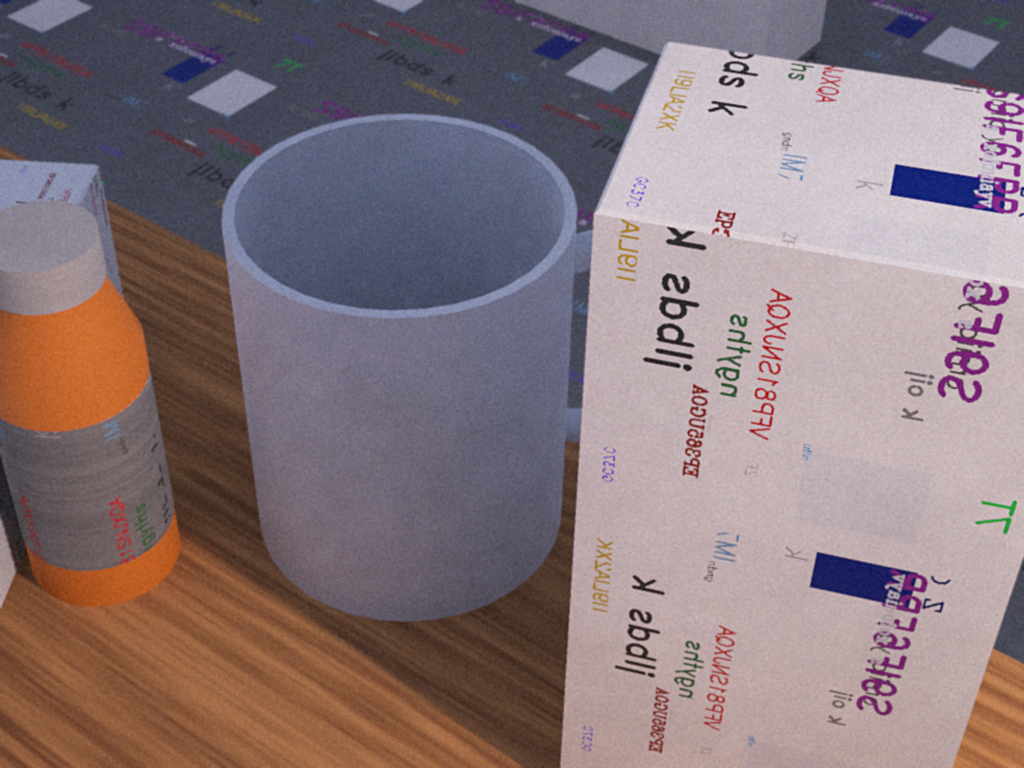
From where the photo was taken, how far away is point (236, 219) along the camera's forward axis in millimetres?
407

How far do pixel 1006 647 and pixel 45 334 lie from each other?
3.522 feet

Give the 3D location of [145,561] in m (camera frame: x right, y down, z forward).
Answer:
(-0.103, 0.050, 0.442)

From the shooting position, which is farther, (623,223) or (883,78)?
(883,78)

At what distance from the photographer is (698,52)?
0.326m

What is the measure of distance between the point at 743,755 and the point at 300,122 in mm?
1596

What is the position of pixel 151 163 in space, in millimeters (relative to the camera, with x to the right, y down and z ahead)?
(-414, -253, 1815)

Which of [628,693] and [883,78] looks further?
[628,693]

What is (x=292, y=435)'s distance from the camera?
408 millimetres

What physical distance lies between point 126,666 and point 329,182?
144 millimetres

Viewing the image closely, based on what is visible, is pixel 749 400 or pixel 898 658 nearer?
pixel 749 400

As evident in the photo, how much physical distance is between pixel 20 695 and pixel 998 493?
262 millimetres

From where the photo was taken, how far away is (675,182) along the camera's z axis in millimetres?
290

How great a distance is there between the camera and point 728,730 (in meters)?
0.367

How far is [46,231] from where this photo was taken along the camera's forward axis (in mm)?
387

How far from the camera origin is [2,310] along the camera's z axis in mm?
387

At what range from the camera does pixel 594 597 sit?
35.0cm
